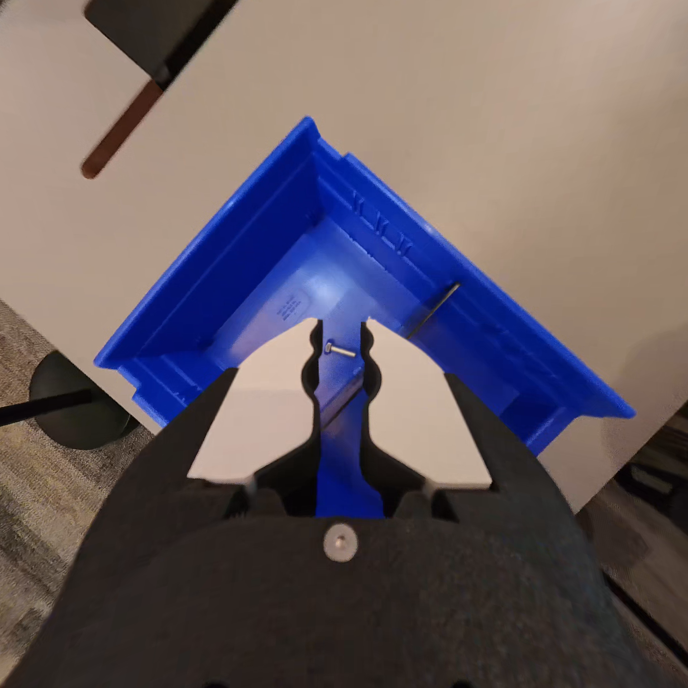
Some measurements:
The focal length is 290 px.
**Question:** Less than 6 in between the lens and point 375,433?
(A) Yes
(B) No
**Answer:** A

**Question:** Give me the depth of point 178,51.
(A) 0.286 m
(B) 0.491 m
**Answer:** A

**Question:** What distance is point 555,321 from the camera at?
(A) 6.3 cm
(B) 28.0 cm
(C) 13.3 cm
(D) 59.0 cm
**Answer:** B

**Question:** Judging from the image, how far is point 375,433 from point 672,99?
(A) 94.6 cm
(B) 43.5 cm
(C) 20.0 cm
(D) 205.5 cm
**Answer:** B

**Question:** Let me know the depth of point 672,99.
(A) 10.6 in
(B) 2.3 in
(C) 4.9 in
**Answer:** A

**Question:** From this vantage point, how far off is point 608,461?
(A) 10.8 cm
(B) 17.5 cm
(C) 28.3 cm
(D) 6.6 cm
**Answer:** C

